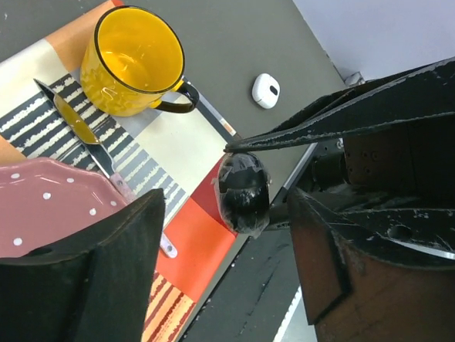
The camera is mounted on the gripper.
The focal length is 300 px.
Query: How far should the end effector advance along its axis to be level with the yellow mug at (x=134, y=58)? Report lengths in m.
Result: 0.236 m
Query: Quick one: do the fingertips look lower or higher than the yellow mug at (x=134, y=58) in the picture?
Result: lower
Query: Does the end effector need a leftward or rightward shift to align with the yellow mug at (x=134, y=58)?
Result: left
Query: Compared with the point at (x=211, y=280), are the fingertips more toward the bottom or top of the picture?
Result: top
